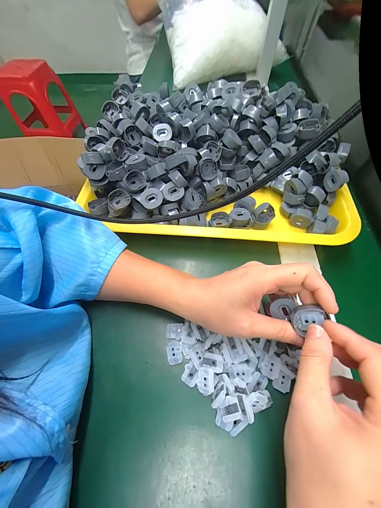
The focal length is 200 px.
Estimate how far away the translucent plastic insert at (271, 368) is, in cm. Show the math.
Edges: (270, 354), (270, 379)
Actual size ≈ 2.5 cm
Apparent size = 379 - 354 = 25 px
Distance = focal length × actual size / apparent size = 200 × 2.5 / 25 = 20.0 cm
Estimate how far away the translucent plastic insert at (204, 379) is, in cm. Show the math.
Edges: (204, 367), (204, 396)
Actual size ≈ 2.8 cm
Apparent size = 396 - 367 = 29 px
Distance = focal length × actual size / apparent size = 200 × 2.8 / 29 = 19.3 cm
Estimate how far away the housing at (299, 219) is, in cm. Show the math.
Edges: (288, 219), (313, 219)
Actual size ≈ 3.4 cm
Apparent size = 313 - 288 = 25 px
Distance = focal length × actual size / apparent size = 200 × 3.4 / 25 = 27.2 cm
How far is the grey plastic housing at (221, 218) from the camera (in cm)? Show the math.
Edges: (208, 221), (231, 221)
Actual size ≈ 3.2 cm
Apparent size = 231 - 208 = 23 px
Distance = focal length × actual size / apparent size = 200 × 3.2 / 23 = 27.8 cm
